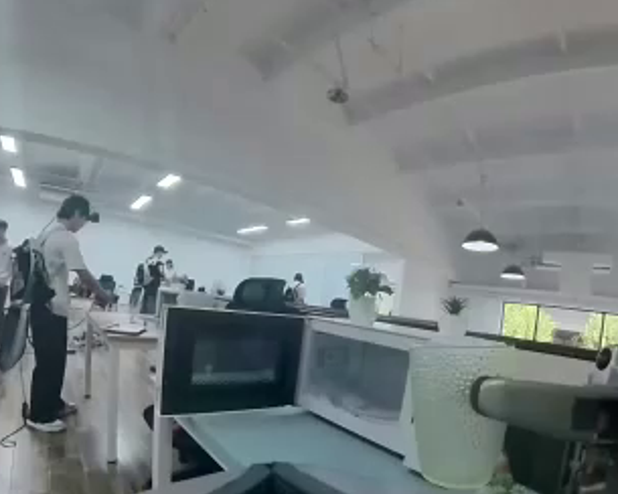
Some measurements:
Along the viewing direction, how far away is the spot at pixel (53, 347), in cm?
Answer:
Depth: 147.6 centimeters.
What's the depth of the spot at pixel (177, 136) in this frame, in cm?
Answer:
288.4 centimeters, roughly.
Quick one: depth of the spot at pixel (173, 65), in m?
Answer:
Maybe 2.789 meters.
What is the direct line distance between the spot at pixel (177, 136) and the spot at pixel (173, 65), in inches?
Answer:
Estimated: 29.4 inches.
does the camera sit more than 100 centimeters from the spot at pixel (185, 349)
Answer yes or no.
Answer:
No
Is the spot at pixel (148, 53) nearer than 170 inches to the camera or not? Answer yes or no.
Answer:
Yes
